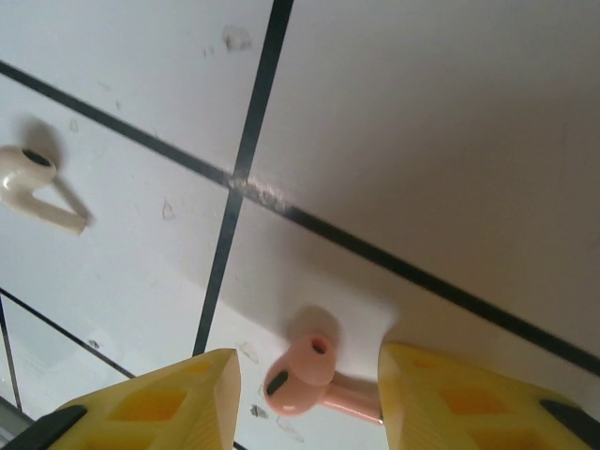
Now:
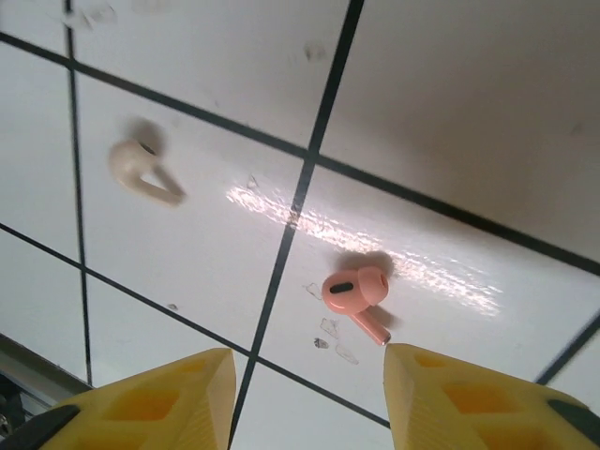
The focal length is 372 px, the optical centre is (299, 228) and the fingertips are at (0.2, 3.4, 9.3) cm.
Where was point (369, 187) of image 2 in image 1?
[306, 231]
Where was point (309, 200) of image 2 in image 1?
[238, 240]
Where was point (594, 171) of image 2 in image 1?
out of view
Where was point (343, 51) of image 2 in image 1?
[274, 43]
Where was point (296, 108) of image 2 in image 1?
[216, 117]
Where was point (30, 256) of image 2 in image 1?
out of view
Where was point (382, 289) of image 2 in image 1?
[329, 364]
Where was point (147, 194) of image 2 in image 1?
[38, 215]
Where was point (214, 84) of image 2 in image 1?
[113, 80]
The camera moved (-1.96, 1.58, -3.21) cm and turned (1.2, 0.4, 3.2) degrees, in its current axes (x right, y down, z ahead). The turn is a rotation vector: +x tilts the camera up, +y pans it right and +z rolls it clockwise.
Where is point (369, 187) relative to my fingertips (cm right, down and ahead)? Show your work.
Same point in image 1: (306, 231)
Lens distortion: small
Corrected for the turn = (306, 231) rotated by (-1.2, -0.4, -3.2) degrees = (304, 238)
Disparity in x = 304 - 369 = -65 px
Pixels from centre = 304 - 299 = 5 px
Depth = (focal length × move right - pixels from centre × move ahead) / disparity = (372 × (-1.96) - 5 × (-3.21)) / (-65) = (-729.12 - (-16.05)) / (-65) = -713.07 / (-65) = 11.0 cm
Right of the camera = (x - centre x) × depth / focal length = (369 - 299) × 11.0 / 372 = 2.1 cm
Down from the camera = (y - centre y) × depth / focal length = (187 - 228) × 11.0 / 372 = -1.2 cm
Offset = (right, down, depth) - fingertips = (2.1, -1.2, 11.0) - (0.2, 3.4, 9.3) = (1.9, -4.6, 1.7) cm
Is that point where the fingertips would close? no
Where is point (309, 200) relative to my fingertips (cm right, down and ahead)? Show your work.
Same point in image 1: (238, 240)
Lens distortion: small
Corrected for the turn = (238, 240) rotated by (-1.2, -0.4, -3.2) degrees = (236, 251)
Disparity in x = 236 - 309 = -73 px
Pixels from centre = 236 - 299 = -63 px
Depth = (focal length × move right - pixels from centre × move ahead) / disparity = (372 × (-1.96) - (-63) × (-3.21)) / (-73) = (-729.12 - 202.23) / (-73) = -931.35 / (-73) = 12.8 cm
Right of the camera = (x - centre x) × depth / focal length = (309 - 299) × 12.8 / 372 = 0.3 cm
Down from the camera = (y - centre y) × depth / focal length = (200 - 228) × 12.8 / 372 = -1.0 cm
Offset = (right, down, depth) - fingertips = (0.3, -1.0, 12.8) - (0.2, 3.4, 9.3) = (0.1, -4.4, 3.5) cm
Is that point where the fingertips would close? no
